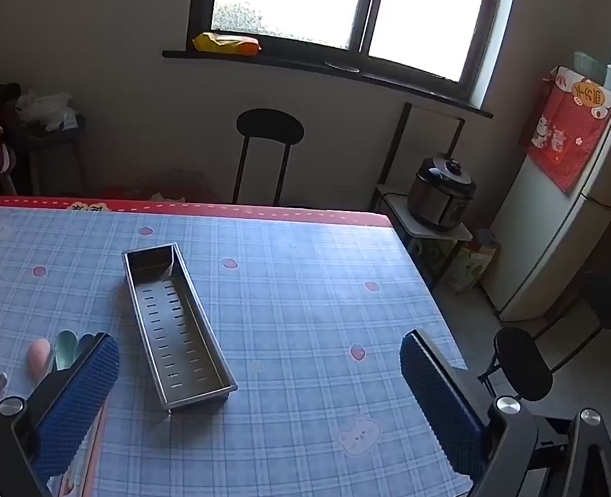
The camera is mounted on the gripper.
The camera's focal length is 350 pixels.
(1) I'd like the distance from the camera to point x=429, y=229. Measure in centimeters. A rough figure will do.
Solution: Close to 146 centimeters.
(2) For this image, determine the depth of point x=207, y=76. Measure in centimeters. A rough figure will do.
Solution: Close to 115 centimeters.
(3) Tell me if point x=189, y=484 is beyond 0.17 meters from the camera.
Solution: Yes.
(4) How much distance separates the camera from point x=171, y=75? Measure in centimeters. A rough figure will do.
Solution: Approximately 111 centimeters.
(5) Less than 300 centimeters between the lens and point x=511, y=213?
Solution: Yes.
